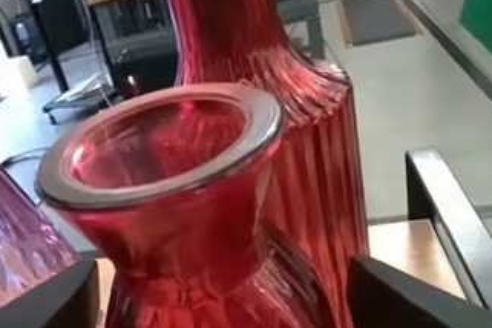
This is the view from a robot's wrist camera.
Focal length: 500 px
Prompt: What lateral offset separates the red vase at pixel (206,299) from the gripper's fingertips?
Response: Left 0.6 cm.

